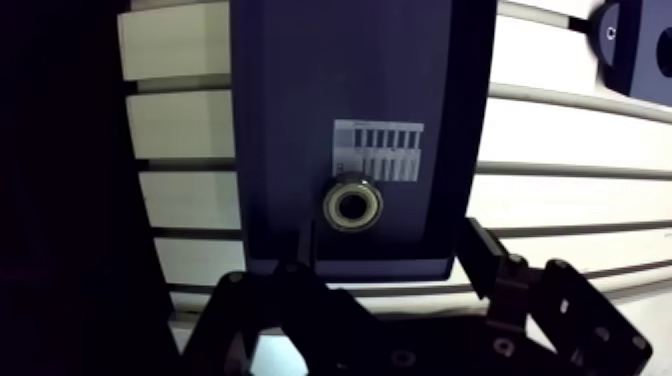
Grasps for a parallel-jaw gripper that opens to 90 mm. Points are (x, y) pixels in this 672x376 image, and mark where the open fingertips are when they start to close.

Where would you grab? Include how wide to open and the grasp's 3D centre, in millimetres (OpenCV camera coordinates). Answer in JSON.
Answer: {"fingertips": [[304, 207], [398, 192]], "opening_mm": 56, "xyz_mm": [18, 4, 224]}

